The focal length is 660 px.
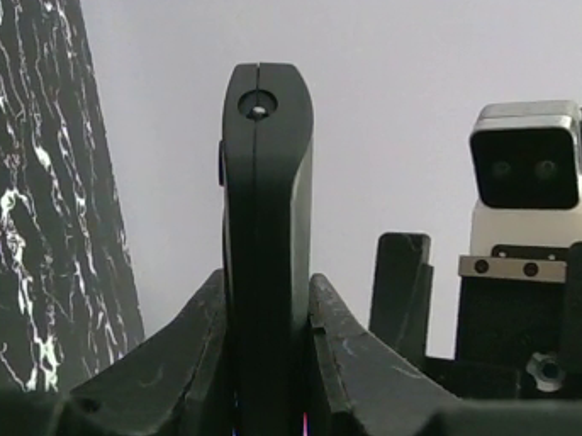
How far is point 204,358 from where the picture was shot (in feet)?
0.310

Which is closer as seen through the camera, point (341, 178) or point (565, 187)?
point (565, 187)

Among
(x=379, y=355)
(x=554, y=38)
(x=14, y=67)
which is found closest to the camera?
(x=379, y=355)

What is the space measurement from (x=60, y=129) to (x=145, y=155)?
0.203m

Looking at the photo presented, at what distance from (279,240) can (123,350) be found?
1.932 ft

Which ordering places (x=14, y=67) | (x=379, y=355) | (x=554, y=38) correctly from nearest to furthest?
(x=379, y=355) → (x=14, y=67) → (x=554, y=38)

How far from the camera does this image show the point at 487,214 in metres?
0.295

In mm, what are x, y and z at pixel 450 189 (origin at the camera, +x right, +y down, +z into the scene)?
(184, -34, 769)

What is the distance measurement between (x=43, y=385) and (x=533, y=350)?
0.334 m

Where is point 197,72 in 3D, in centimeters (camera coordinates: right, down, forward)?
(-10.6, -16.6, 74.5)

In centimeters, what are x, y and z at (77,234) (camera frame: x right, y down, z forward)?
(-18.4, 1.5, 56.5)

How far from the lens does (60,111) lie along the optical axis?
56.5 cm

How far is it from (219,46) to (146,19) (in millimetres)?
87

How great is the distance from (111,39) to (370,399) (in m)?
0.723

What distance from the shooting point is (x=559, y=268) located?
0.881 ft

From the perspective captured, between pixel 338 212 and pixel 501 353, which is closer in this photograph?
pixel 501 353

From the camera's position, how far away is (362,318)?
796mm

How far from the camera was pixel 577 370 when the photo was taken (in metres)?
0.249

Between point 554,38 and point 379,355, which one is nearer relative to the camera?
point 379,355

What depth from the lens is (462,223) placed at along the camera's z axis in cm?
77.7

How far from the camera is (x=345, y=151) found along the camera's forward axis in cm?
76.2

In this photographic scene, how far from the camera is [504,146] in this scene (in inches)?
10.73

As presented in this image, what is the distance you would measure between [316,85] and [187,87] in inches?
5.77
